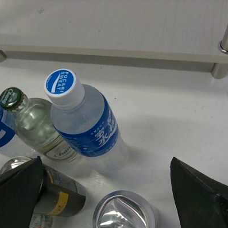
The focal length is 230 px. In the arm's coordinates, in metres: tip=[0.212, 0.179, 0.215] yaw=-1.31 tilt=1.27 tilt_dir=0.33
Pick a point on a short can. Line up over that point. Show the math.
Short can: at (123, 223)
Where the gripper would land: (139, 201)
Gap right in the picture: about 0.001 m
Gap up in the picture: about -0.034 m
Picture right, in the arm's axes = (cos(yaw), sin(yaw)) = (cos(-1.31), sin(-1.31)) = (0.258, -0.966)
Picture up, in the arm's axes = (-sin(yaw), cos(yaw)) = (0.966, 0.258)
Move = gap right * picture right + gap up * picture up = 0.001 * (0.258, -0.966) + (-0.034) * (0.966, 0.258) = (-0.033, -0.010) m
New position = tip + move = (0.212, 0.179) + (-0.033, -0.010) = (0.179, 0.169) m
Distance to move = sqrt((-0.033)^2 + (-0.010)^2) = 0.034 m
Already lined up (within 0.02 m)? 0.034 >= 0.02, so no
